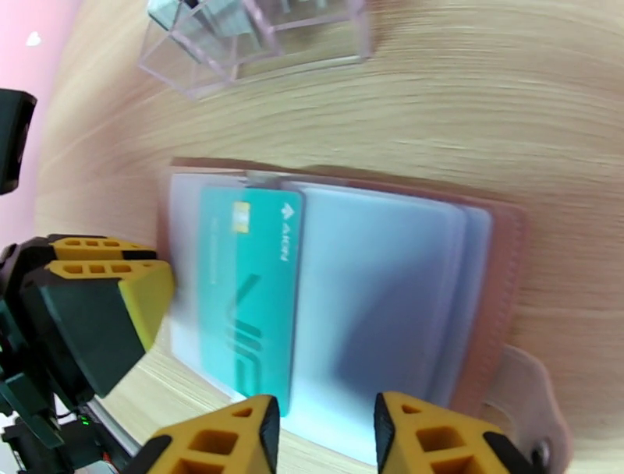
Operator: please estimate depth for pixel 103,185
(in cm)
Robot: About 20.1 cm.
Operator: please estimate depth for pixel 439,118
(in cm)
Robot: About 9.2 cm.
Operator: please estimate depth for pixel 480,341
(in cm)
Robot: About 9.0 cm.
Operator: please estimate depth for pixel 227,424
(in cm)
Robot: About 6.9 cm.
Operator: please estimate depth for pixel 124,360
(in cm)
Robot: About 11.6 cm.
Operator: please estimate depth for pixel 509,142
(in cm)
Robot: About 8.2 cm.
